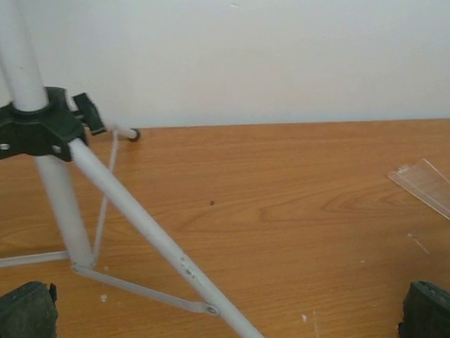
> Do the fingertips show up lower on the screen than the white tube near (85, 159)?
yes
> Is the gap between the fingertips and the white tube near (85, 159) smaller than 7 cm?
no
